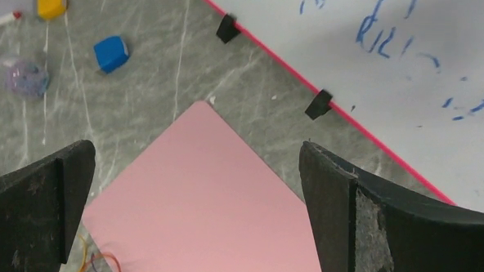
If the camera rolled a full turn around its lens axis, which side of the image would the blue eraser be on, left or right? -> left
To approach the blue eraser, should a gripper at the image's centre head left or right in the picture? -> left
